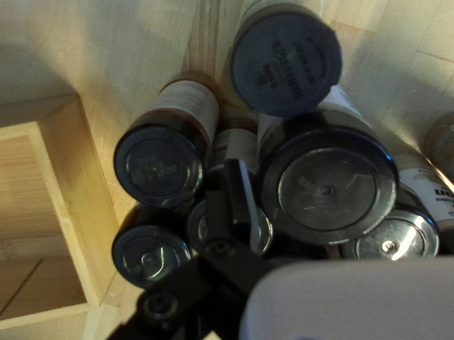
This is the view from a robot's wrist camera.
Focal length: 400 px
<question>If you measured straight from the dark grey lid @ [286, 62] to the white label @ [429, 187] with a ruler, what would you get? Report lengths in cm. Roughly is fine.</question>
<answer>14 centimeters.</answer>
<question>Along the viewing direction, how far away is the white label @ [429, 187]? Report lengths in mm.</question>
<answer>232 millimeters.</answer>
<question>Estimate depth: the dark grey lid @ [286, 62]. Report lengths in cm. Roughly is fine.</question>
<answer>15 centimeters.</answer>
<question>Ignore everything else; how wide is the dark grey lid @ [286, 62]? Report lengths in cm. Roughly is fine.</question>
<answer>4 centimeters.</answer>
